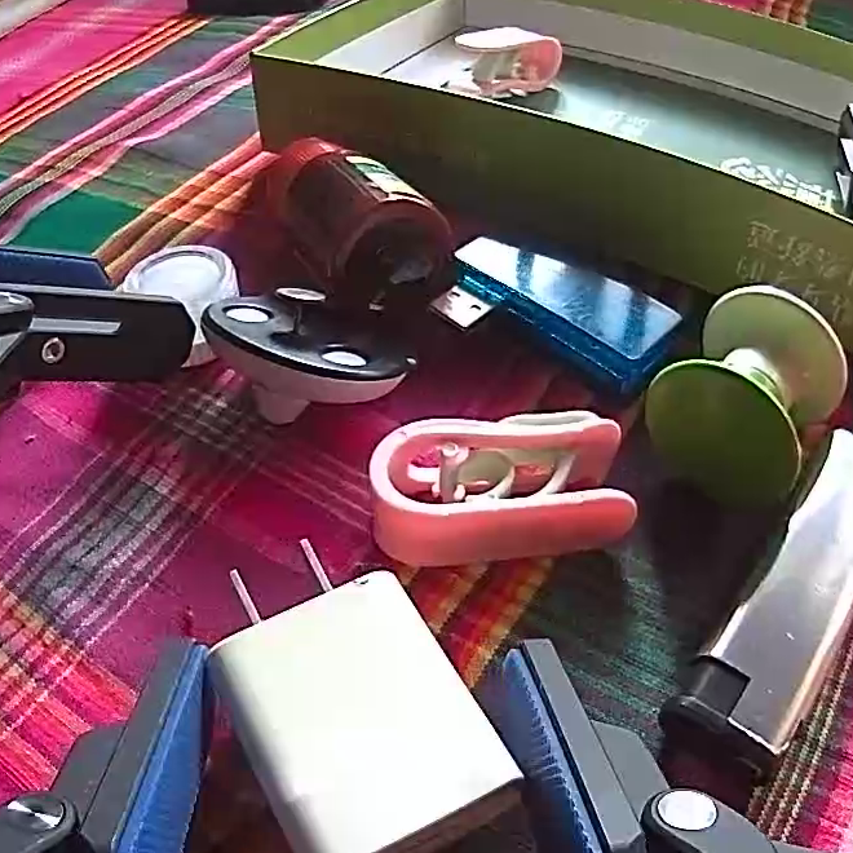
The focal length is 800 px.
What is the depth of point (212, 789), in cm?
12.0
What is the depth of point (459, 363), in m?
0.178
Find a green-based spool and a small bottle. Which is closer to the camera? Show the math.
Green-based spool: at (725, 416), depth: about 13.3 cm
Small bottle: at (366, 230), depth: about 16.4 cm
Depths: 13.3 < 16.4
Closer: green-based spool
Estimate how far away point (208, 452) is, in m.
0.167
